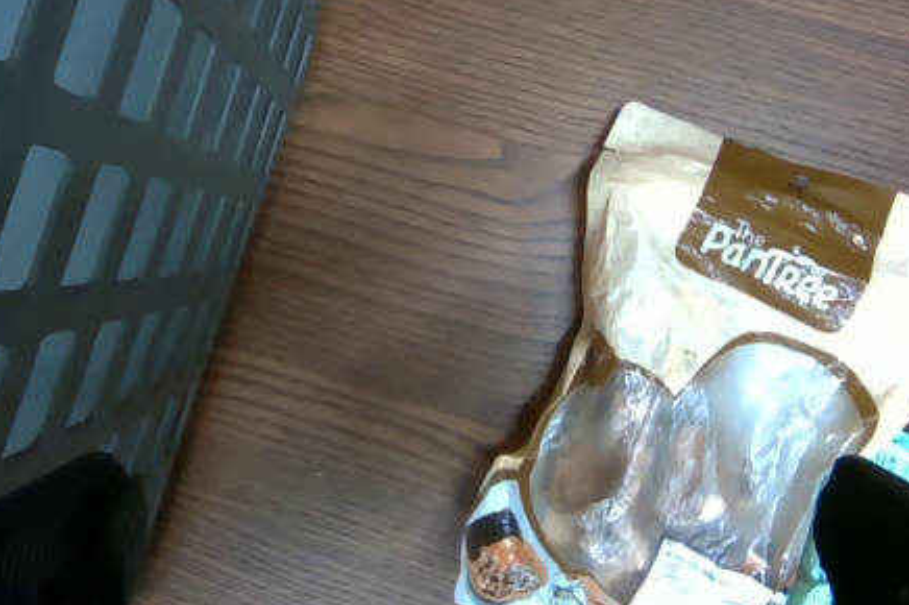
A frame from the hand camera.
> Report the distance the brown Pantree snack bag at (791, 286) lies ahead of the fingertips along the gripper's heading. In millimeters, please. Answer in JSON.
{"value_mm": 159}
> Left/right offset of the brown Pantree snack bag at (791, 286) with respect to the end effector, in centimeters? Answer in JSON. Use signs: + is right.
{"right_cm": 13.0}
